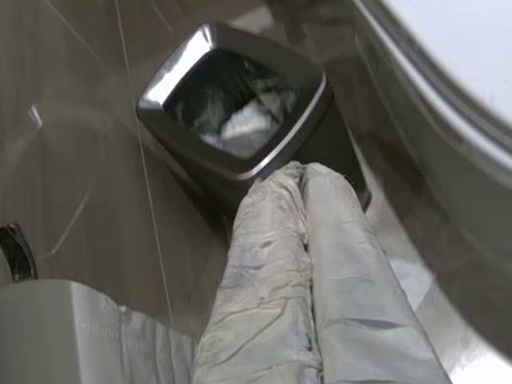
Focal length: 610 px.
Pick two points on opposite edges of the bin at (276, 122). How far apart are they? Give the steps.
Physical size: about 19.6 cm
Edges: (202, 190), (326, 77)
Size in pixels = sqrt((326 - 202)^2 + (190 - 77)^2) = 168 px
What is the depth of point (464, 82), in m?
0.453
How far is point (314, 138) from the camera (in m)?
0.683
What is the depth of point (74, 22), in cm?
69.6
